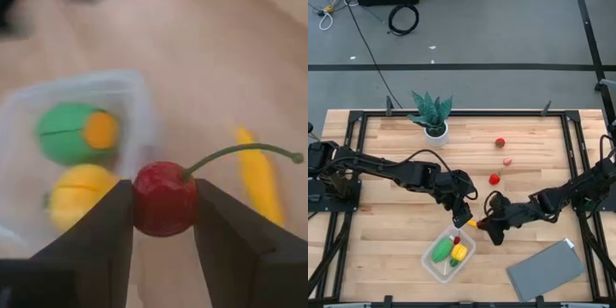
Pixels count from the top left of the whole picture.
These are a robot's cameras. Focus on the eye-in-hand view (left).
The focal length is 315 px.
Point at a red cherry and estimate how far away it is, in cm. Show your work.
Position in the image: (165, 198)
Endpoints: (166, 161), (166, 236)
Size in the image = 236 - 161 = 75 px
Real size ~ 2.4 cm
Distance = focal length * real size / size in the image = 315 * 2.4 / 75 = 10.1 cm
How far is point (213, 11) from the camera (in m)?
0.244
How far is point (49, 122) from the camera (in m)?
0.249
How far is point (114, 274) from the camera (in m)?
0.063
